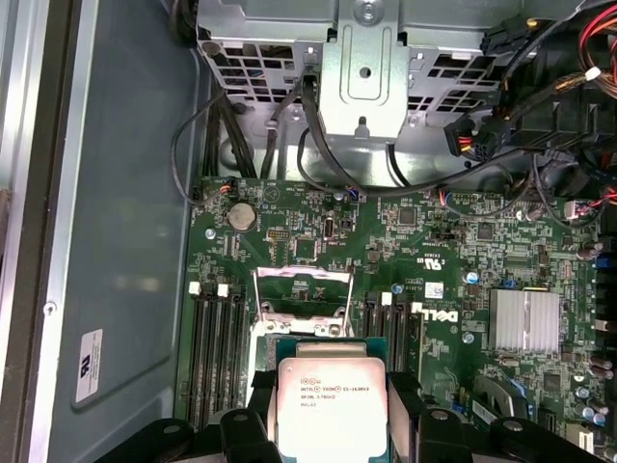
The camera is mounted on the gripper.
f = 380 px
Should the operator aim the camera further right or left to push the finned heat sink located at <525, 320> out of the frame sooner? left
From which side should air be blown at the finned heat sink located at <525, 320> to move it toward the photo's middle, left or right? right
